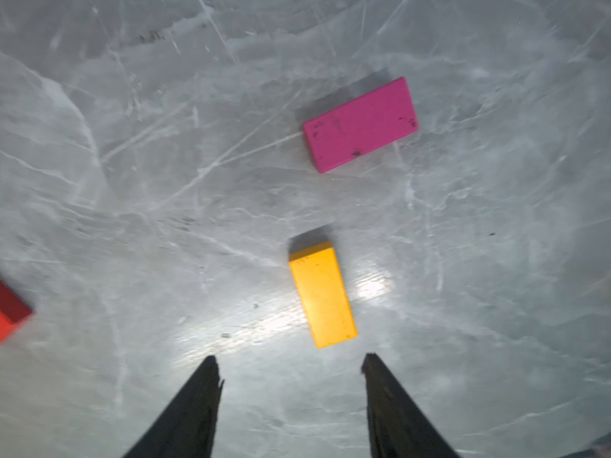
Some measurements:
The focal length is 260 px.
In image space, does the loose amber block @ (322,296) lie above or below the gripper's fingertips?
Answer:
above
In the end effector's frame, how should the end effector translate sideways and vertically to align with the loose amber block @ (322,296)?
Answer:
right by 17 mm / down by 24 mm
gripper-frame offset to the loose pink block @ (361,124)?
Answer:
right by 37 mm / up by 70 mm / forward by 90 mm
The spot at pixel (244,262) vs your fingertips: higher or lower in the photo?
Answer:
higher
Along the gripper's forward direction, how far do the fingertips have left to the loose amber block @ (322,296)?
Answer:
65 mm
